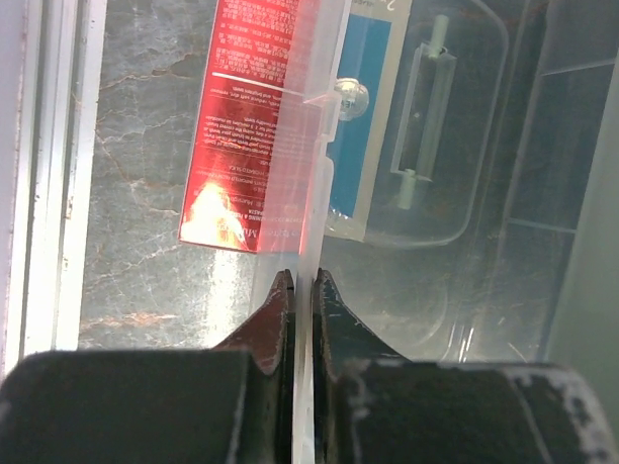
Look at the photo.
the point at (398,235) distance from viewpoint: 31 centimetres.
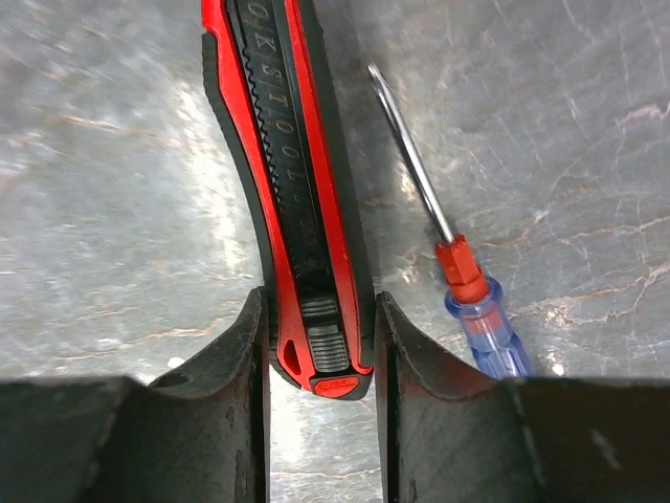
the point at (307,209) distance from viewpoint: 12 centimetres.
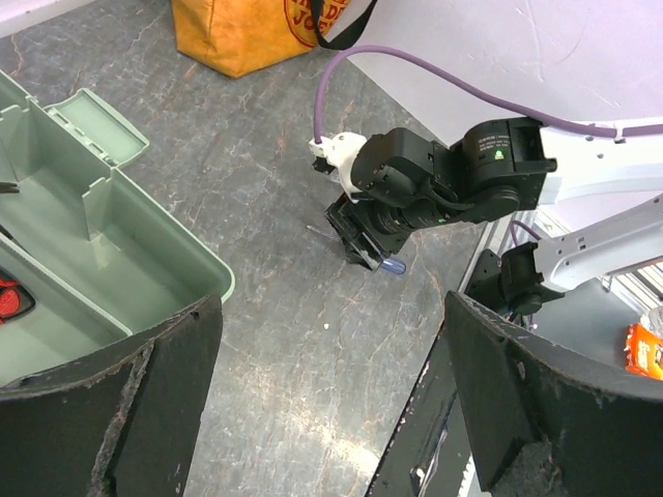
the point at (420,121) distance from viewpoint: 80 centimetres.
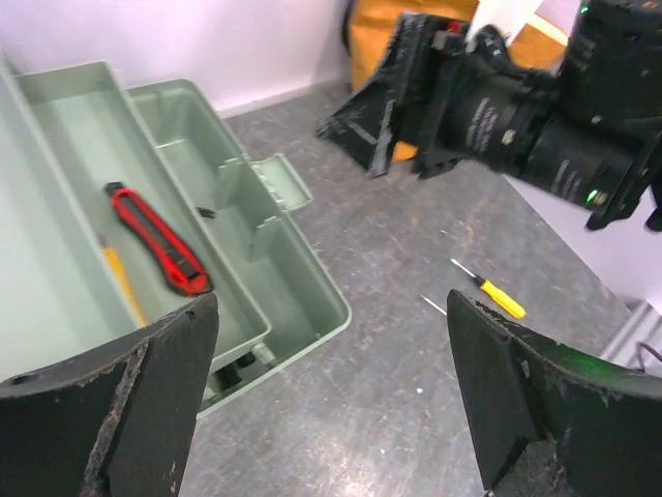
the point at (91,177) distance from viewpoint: 43 centimetres.
